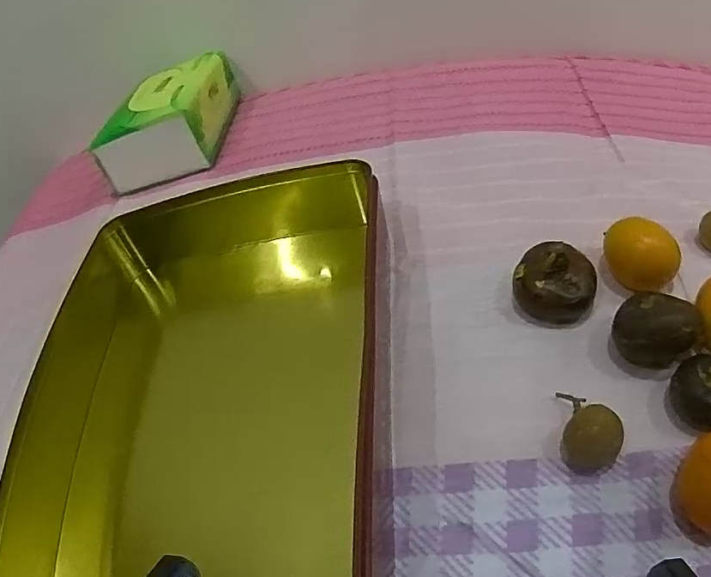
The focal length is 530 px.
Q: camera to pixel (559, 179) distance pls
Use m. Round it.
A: The estimated depth of pixel (559, 179) from the camera is 0.31 m.
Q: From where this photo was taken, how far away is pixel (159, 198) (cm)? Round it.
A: From the lens, pixel (159, 198) is about 41 cm away.
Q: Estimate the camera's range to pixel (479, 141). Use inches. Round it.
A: The camera sees pixel (479, 141) at a depth of 14 in.
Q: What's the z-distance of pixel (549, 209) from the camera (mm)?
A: From where the picture was taken, pixel (549, 209) is about 296 mm away.
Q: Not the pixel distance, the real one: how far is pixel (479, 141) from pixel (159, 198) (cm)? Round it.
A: The vector from pixel (479, 141) to pixel (159, 198) has a length of 25 cm.
